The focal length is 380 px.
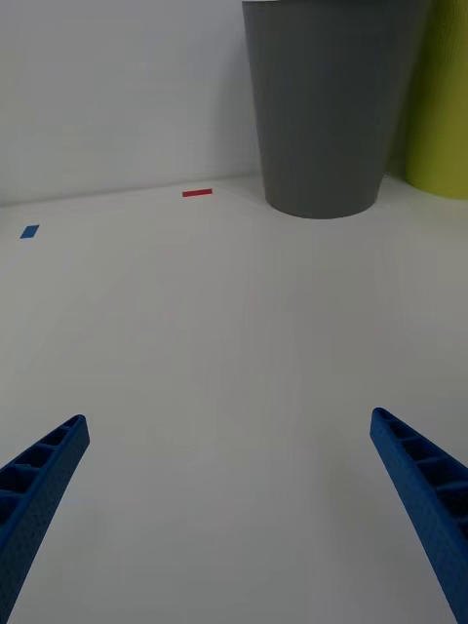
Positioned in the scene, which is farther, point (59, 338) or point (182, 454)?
point (59, 338)

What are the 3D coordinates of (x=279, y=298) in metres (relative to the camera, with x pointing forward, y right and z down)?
(0.370, 0.045, -0.015)

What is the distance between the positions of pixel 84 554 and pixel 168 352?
0.155 meters

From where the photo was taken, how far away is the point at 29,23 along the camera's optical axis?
0.462 meters

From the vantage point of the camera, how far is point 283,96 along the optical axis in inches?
15.51

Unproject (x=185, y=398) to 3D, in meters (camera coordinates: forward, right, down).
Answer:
(0.287, -0.035, 0.063)

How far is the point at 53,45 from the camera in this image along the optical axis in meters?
0.478

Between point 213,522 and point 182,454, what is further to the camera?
point 182,454

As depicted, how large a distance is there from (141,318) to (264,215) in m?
0.233

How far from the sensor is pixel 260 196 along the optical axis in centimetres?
55.7

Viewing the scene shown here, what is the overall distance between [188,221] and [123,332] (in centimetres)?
21.6

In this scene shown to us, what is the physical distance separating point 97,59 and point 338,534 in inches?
22.87

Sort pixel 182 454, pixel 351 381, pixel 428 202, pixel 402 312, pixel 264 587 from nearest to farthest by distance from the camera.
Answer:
pixel 264 587 < pixel 182 454 < pixel 351 381 < pixel 402 312 < pixel 428 202

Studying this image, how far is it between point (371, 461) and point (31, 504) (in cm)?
20.4

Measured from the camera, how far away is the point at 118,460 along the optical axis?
25.2cm

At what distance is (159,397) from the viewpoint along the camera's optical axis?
0.289 metres

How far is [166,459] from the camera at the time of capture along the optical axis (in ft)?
0.823

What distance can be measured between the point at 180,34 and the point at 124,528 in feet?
1.803

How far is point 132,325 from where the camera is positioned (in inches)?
13.99

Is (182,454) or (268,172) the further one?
(268,172)

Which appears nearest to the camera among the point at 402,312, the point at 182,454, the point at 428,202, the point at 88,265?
the point at 182,454

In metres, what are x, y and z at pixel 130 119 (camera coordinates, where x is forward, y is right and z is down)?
(0.544, -0.146, -0.278)

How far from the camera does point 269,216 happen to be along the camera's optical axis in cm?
50.1
